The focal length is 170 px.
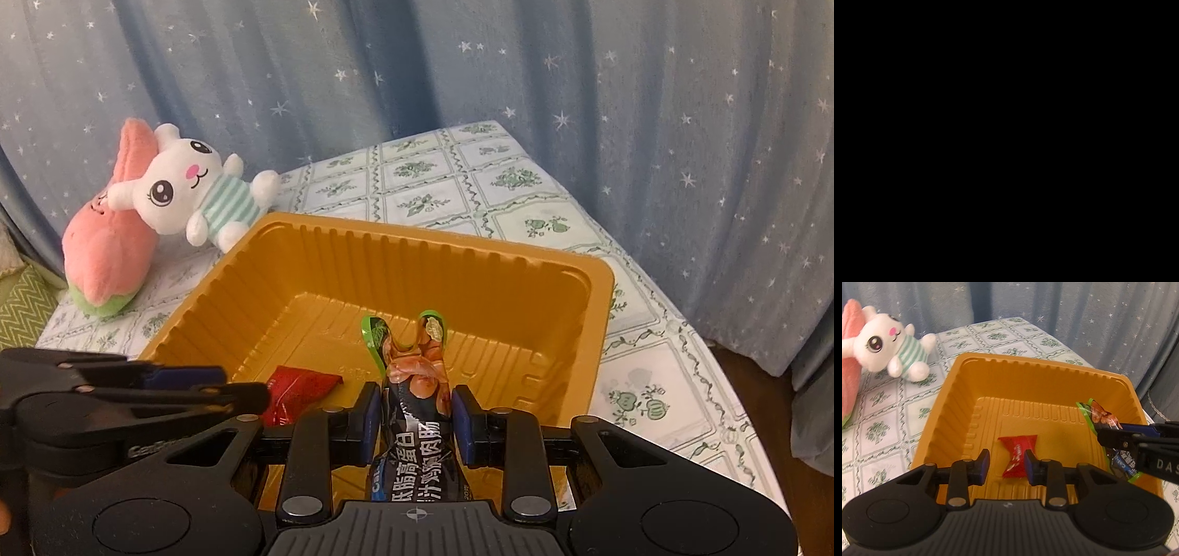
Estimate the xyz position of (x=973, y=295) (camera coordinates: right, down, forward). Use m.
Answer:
(-0.116, -0.382, 0.423)

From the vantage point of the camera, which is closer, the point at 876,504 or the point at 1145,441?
the point at 876,504

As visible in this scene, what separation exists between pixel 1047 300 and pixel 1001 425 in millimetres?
553

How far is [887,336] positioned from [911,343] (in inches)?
2.08

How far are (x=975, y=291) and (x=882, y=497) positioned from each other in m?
0.569

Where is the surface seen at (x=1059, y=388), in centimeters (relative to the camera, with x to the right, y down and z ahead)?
(7.3, -4.4, 24.5)

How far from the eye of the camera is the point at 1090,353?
2.248ft

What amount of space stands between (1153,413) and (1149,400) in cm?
9.5

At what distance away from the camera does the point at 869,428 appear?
0.713 feet

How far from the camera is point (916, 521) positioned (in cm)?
4.6

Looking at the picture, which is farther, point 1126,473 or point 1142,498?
point 1126,473

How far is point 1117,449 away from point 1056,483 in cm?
10.4

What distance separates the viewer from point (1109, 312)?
50.5cm

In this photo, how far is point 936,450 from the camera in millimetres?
159

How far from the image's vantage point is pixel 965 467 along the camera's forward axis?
0.092 meters

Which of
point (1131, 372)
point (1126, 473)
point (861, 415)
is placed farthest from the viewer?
point (1131, 372)

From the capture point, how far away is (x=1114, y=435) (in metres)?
0.143

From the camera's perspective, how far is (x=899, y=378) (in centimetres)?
29.4

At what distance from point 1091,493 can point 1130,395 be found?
0.214 meters

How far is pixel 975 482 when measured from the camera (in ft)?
0.312

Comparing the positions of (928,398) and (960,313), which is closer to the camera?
(928,398)

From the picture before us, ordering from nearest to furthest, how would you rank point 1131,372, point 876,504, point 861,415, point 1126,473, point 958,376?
point 876,504 → point 1126,473 → point 958,376 → point 861,415 → point 1131,372

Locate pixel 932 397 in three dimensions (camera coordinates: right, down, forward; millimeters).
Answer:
(-130, -35, 265)
